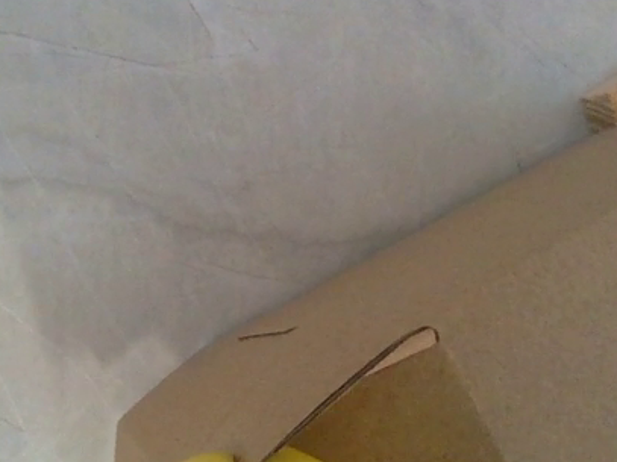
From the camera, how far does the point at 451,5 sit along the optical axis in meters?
0.269

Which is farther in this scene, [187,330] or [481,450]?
[187,330]

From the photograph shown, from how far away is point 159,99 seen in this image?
20.3 centimetres

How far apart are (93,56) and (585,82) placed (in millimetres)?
242

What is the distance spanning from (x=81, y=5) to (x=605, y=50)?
26.0cm

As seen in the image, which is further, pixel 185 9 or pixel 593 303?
pixel 185 9

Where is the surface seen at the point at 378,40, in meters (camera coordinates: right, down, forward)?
(0.027, -0.077, 0.249)

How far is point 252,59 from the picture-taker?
221mm

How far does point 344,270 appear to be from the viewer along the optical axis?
244 millimetres

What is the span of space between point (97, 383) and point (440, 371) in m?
0.122

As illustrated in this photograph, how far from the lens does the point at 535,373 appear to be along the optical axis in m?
0.136

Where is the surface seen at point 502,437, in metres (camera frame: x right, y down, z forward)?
(0.041, 0.044, 0.130)

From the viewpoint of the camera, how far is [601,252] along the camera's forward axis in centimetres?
14.8

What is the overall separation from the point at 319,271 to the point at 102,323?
3.43 inches

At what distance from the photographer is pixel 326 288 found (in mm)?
221

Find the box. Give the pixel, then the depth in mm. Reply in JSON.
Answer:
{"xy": [551, 332], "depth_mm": 139}

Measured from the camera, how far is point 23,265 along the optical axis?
0.594 feet
